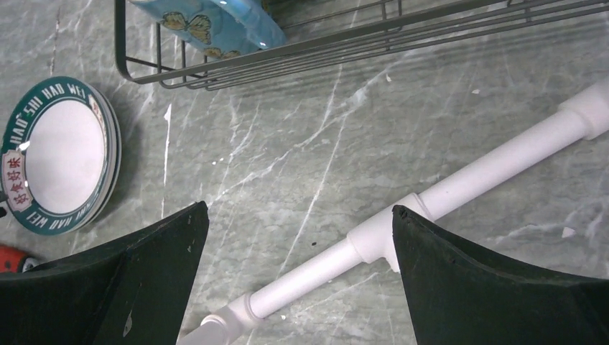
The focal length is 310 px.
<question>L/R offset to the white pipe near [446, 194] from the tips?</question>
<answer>Best guess: 0.114 meters right.</answer>
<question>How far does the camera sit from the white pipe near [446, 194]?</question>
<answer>It's roughly 0.247 meters from the lens.</answer>
